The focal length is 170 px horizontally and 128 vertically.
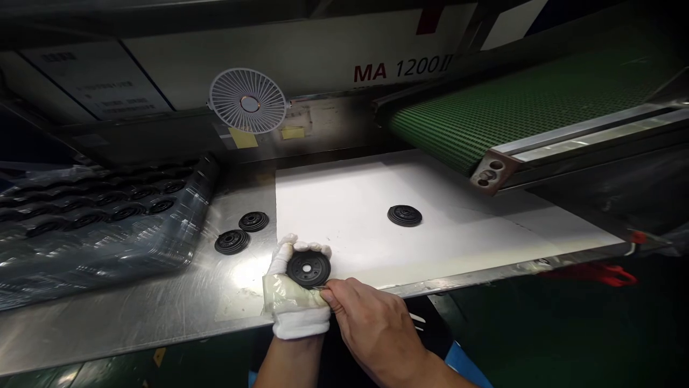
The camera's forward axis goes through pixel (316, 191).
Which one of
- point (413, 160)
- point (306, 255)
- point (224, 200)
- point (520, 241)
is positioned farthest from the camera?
point (413, 160)

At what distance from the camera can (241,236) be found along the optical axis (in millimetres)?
333

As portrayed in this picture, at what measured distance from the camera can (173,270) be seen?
0.299m

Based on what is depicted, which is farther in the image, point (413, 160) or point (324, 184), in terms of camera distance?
point (413, 160)

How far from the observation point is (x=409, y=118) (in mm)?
325

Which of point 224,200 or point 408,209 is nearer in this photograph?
point 408,209

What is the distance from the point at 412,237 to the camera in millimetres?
312

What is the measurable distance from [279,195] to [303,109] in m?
0.336

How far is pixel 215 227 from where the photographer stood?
433 mm

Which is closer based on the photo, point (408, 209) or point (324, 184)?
point (408, 209)

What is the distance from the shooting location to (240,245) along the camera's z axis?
320mm

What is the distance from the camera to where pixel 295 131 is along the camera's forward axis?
543mm

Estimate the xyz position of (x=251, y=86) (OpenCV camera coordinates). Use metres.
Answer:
(-0.125, -0.270, 0.327)

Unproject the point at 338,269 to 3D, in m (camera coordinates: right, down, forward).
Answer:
(0.039, 0.172, 0.280)

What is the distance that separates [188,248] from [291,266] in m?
0.224

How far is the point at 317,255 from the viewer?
0.254 meters

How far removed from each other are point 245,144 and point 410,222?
0.545 metres

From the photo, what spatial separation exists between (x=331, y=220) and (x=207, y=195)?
1.115ft

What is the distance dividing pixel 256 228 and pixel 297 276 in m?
0.172

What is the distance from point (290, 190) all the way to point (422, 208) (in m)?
0.320

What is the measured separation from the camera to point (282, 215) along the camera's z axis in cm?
38.7

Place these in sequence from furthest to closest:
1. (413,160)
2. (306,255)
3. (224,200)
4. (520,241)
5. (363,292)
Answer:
(413,160) > (224,200) > (520,241) > (306,255) > (363,292)

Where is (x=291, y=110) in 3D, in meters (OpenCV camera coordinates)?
(-0.070, -0.314, 0.494)
